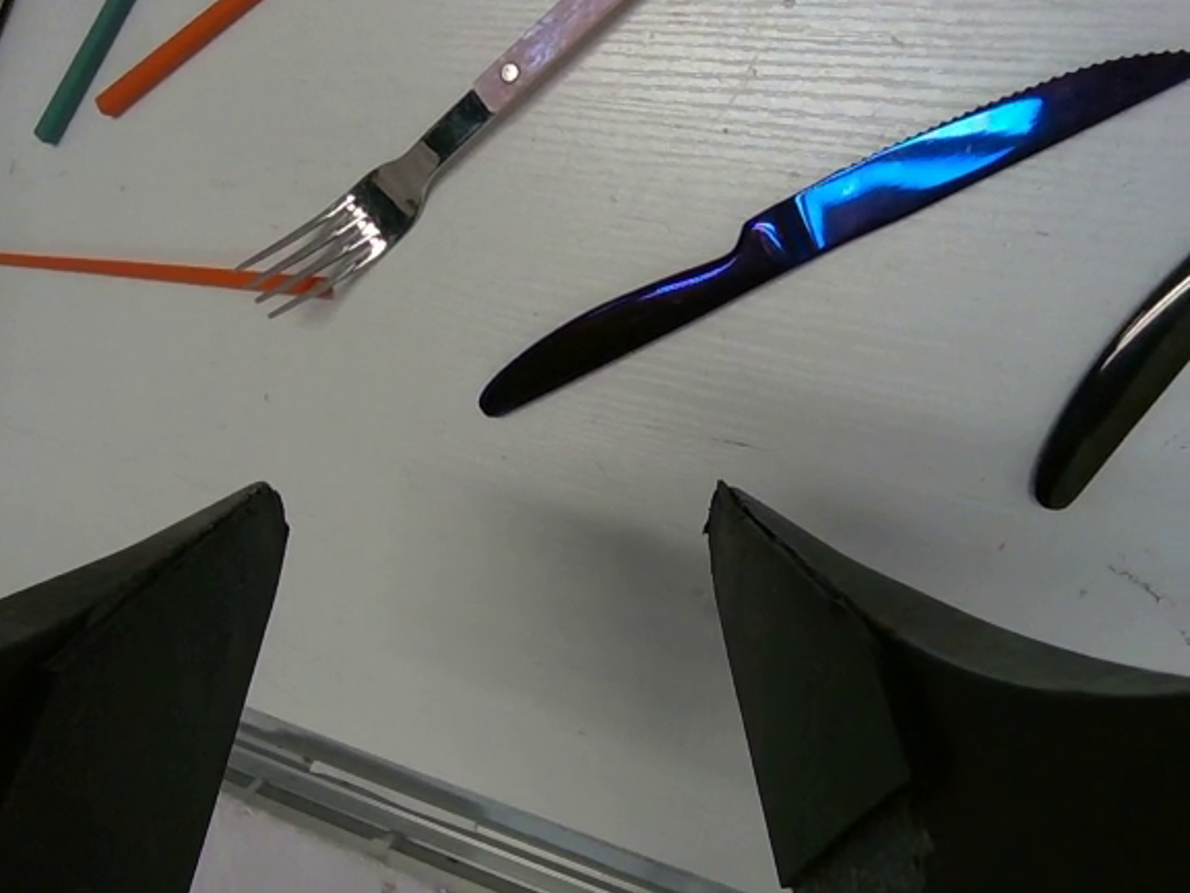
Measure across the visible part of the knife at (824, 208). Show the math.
Actual size ≈ 1.8 cm
Edges: (813, 187), (842, 244)
Size in the image = √((842 - 813)² + (244 - 187)²) = 64 px
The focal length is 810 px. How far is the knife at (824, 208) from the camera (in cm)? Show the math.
Depth = focal length × actual size / size in the image = 810 × 1.8 / 64 = 22.8 cm
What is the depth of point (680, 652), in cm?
26.9
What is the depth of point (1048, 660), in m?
0.073
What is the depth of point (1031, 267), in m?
0.216
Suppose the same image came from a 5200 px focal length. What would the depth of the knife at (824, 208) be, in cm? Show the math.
Depth = focal length × actual size / size in the image = 5200 × 1.8 / 64 = 146.2 cm
